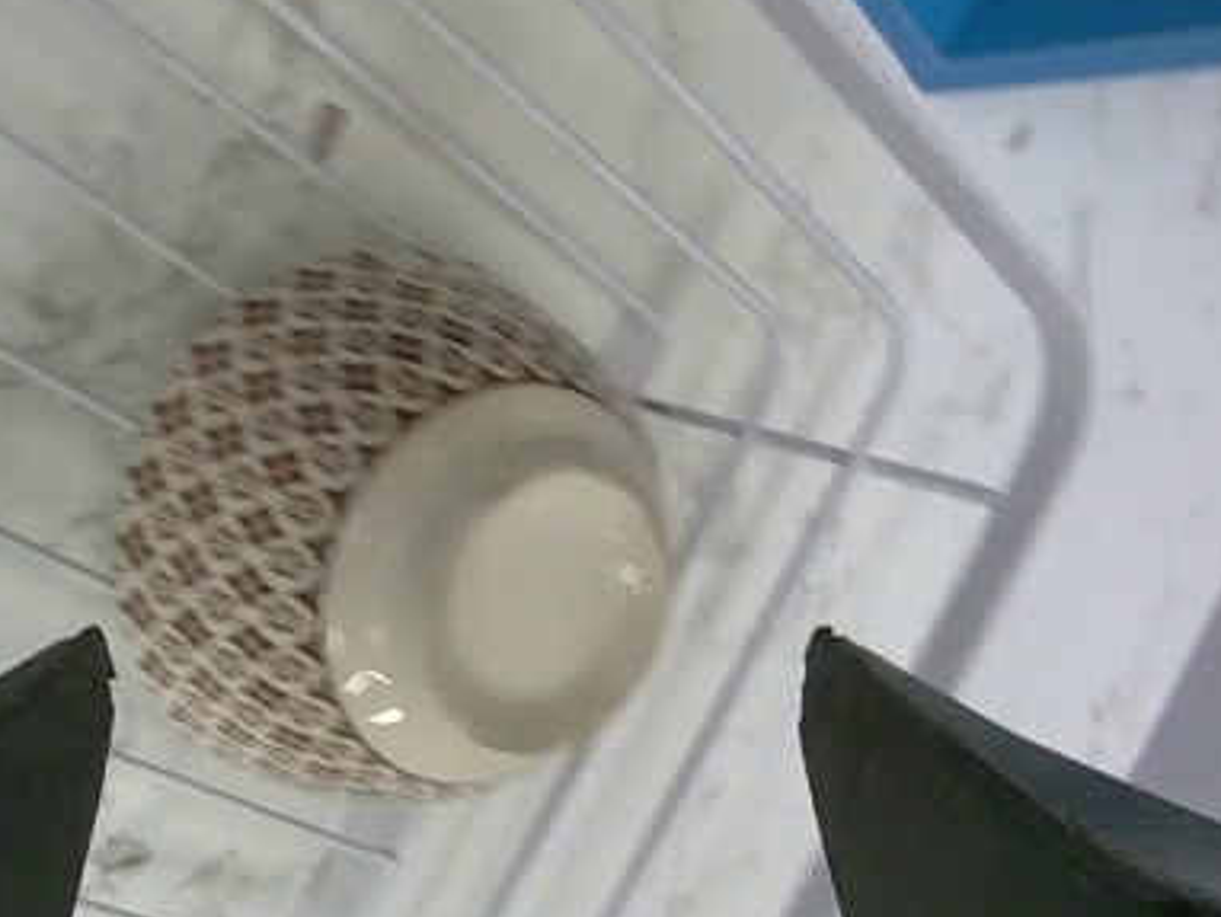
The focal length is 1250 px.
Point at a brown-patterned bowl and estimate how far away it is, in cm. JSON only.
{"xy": [286, 404], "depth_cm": 21.5}
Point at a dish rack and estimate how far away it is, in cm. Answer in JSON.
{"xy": [36, 78], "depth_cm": 23.4}
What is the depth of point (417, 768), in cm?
21.9
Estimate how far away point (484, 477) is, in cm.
20.8
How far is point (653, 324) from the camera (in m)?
0.319
